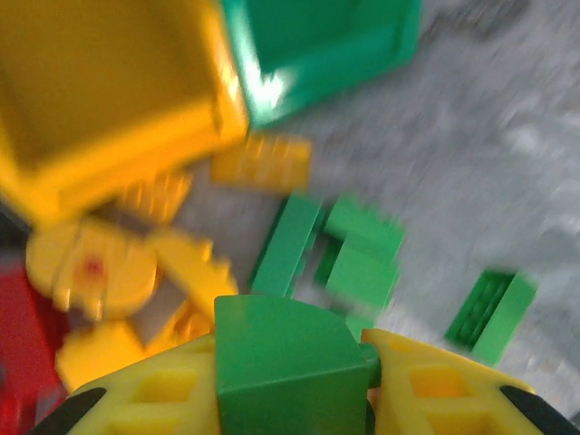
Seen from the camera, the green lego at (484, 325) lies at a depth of 8.9in.
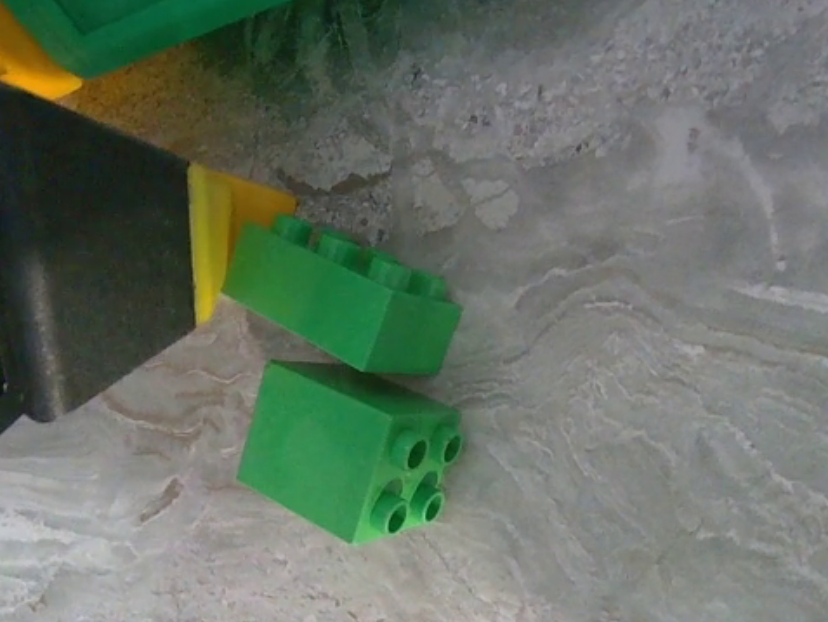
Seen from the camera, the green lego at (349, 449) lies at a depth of 6.0in.
